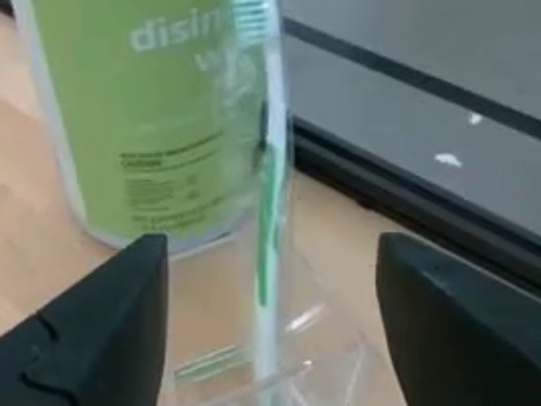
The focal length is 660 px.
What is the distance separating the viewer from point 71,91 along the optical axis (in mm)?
252

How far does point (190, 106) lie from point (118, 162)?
0.144ft

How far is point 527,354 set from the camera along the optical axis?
69 millimetres

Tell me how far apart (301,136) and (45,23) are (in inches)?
6.89

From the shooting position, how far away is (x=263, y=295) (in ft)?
0.805

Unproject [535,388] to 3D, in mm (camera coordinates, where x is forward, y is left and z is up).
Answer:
(68, -25, -18)

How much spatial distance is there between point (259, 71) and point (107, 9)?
5.7 centimetres

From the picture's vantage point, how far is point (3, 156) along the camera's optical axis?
37.4 cm

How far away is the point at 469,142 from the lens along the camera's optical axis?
1.612m

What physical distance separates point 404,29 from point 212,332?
5.780ft

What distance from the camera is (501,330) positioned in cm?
7.4

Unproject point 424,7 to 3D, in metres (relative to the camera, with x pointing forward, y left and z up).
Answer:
(2.003, -0.468, 0.602)

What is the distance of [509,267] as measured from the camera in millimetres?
330

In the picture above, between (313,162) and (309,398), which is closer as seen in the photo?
(309,398)

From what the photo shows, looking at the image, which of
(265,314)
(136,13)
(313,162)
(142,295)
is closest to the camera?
(142,295)

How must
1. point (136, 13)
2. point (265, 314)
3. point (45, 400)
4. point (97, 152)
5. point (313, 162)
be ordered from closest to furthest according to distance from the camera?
1. point (45, 400)
2. point (136, 13)
3. point (265, 314)
4. point (97, 152)
5. point (313, 162)

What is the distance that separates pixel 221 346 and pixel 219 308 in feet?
0.065

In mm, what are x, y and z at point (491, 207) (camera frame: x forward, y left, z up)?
(1483, -478, -5)

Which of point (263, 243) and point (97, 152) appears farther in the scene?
point (97, 152)

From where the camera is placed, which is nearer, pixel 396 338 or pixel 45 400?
pixel 45 400

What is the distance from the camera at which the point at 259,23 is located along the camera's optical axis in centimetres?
21.2

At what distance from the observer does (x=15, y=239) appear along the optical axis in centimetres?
33.7

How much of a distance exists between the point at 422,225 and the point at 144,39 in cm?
18.5
